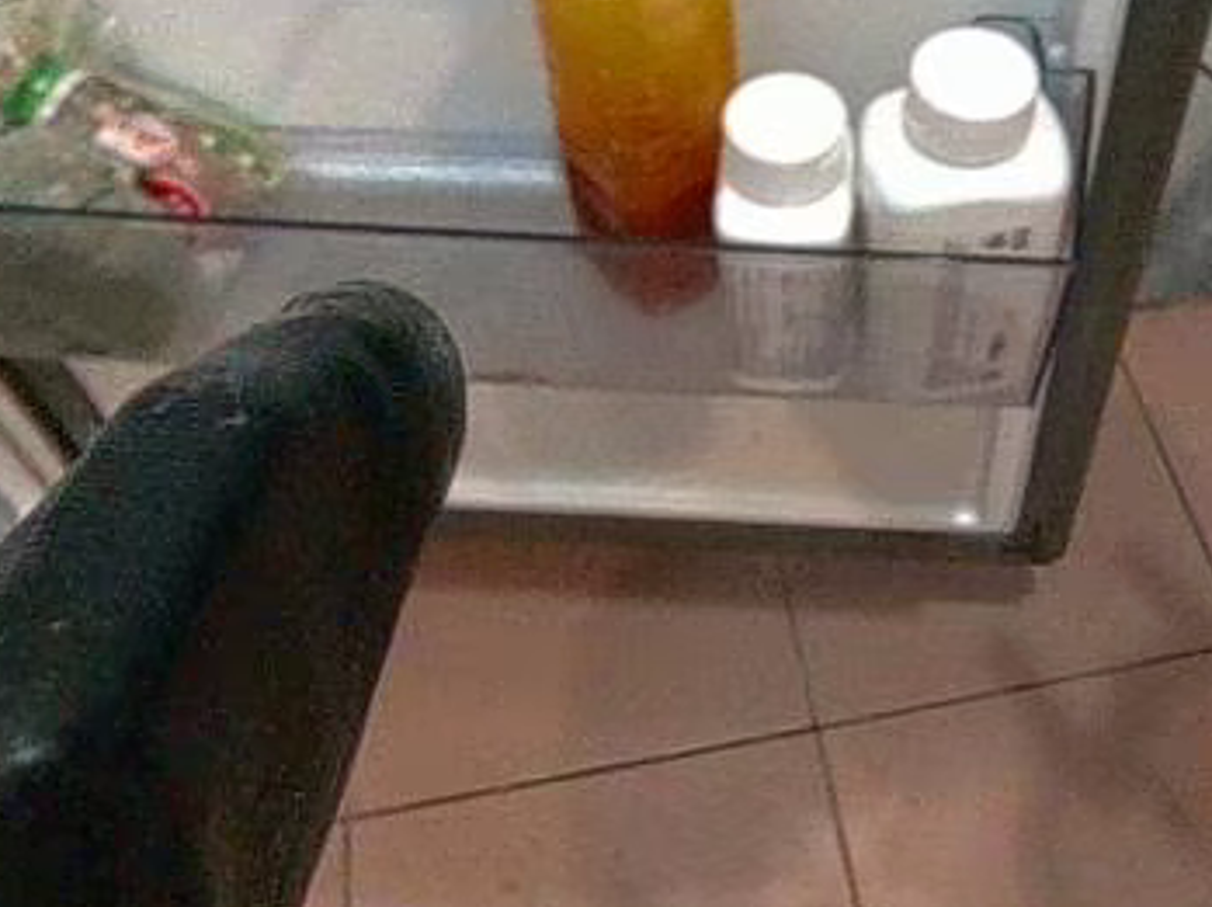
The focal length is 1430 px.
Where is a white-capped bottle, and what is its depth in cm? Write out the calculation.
Location: (786, 126)
Endpoints: (713, 232), (852, 232)
Apparent span = 852 - 713 = 139 px
Actual span ~ 4.7 cm
Depth = focal length * actual span / apparent span = 1430 * 4.7 / 139 = 48.4 cm
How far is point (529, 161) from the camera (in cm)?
56.3
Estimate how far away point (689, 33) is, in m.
0.449
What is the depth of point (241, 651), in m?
0.068
